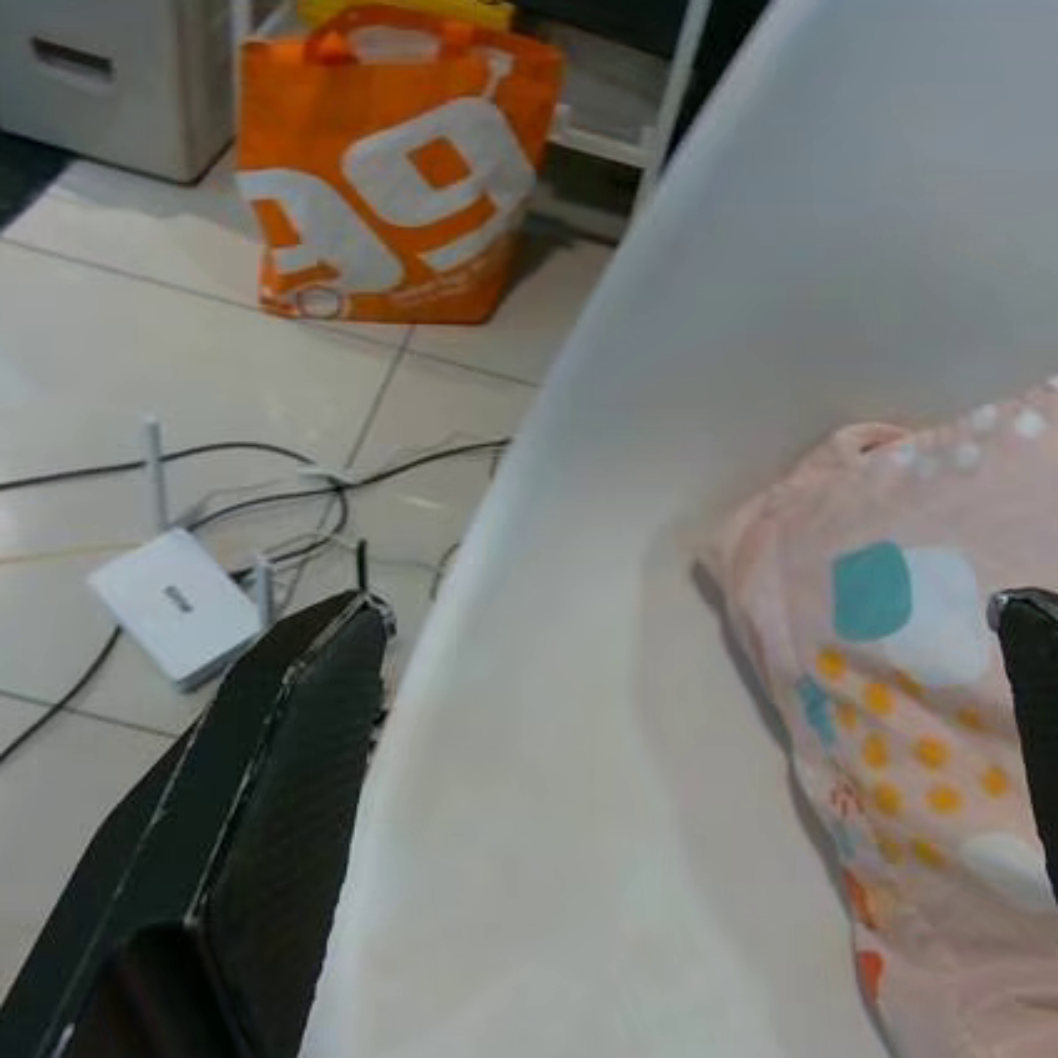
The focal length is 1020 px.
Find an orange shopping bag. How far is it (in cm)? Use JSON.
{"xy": [397, 126], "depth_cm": 109.3}
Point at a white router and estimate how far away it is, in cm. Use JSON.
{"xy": [175, 600], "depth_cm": 95.3}
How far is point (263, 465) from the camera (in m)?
1.104
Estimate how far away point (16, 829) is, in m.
0.843
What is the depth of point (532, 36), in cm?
120.8
